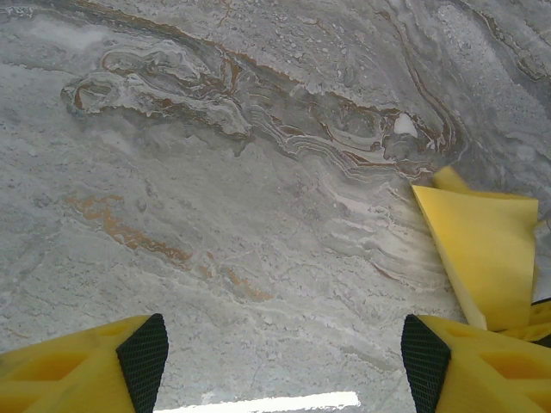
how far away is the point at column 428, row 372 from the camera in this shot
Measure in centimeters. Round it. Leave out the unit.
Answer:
8
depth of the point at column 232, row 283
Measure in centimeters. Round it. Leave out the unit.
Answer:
20
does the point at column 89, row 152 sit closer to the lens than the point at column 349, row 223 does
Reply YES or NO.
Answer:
YES
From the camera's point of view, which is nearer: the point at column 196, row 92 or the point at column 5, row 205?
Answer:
point at column 5, row 205
